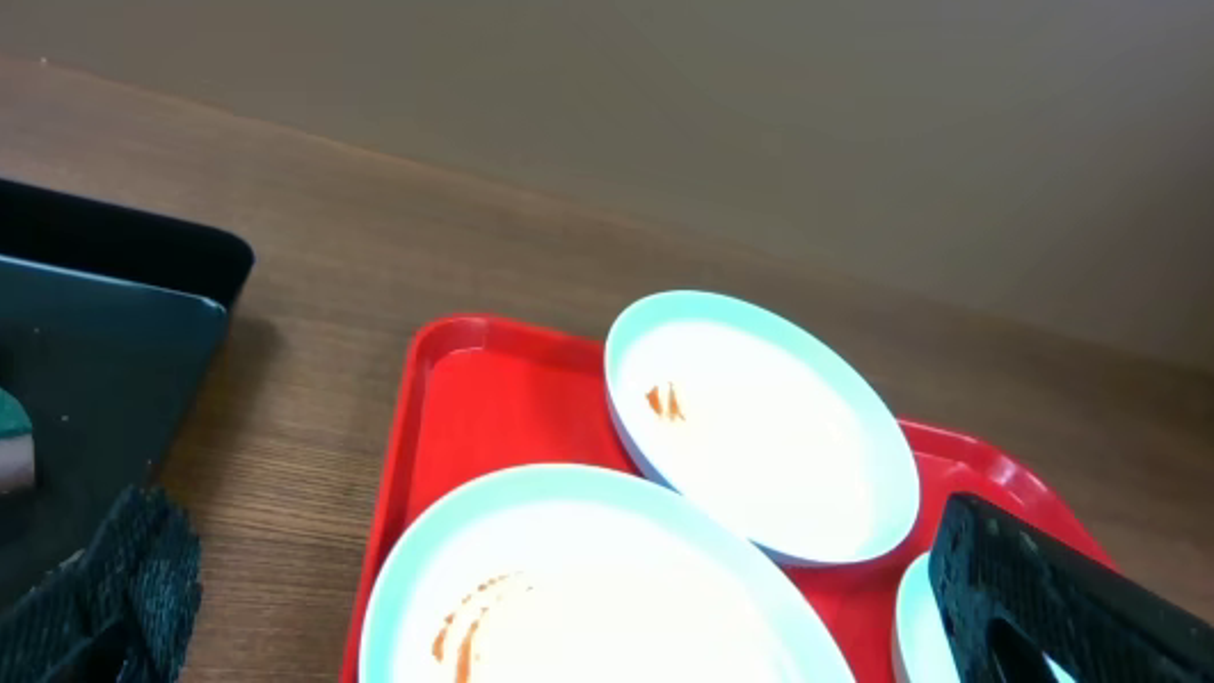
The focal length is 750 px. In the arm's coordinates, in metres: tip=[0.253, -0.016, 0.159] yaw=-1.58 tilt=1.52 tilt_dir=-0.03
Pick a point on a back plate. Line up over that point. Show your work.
Back plate: pixel (757, 421)
Spot straight below the gripper: below the picture
Gap right in the picture ~ 0.178 m
Gap up in the picture ~ 0.272 m
Picture right, in the arm's axes = (cos(yaw), sin(yaw)) = (cos(-1.58), sin(-1.58)) = (-0.009, -1.000)
Picture up, in the arm's axes = (-sin(yaw), cos(yaw)) = (1.000, -0.009)
Move = gap right * picture right + gap up * picture up = 0.178 * (-0.009, -1.000) + 0.272 * (1.000, -0.009) = (0.270, -0.180) m
Target = tip + move = (0.253, -0.016) + (0.270, -0.180) = (0.523, -0.196) m
Distance to move = sqrt(0.270**2 + (-0.180)**2) = 0.324 m
Lined up before moving (within 0.02 m)? 0.324 >= 0.02, so no
